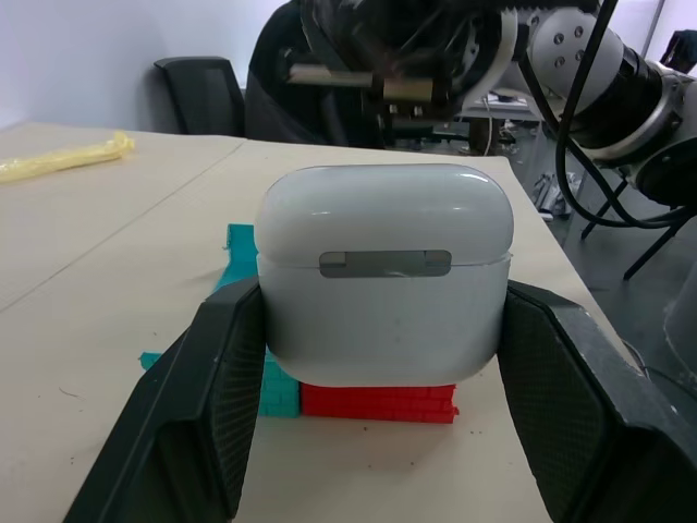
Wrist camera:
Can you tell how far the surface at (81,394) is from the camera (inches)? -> Around 9.7 in
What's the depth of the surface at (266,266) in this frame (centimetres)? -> Around 8.6 cm
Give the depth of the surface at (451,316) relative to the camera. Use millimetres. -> Around 85 mm
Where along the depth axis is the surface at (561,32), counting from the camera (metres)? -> Around 0.228 m
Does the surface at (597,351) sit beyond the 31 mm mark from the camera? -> Yes
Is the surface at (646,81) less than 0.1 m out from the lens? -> No
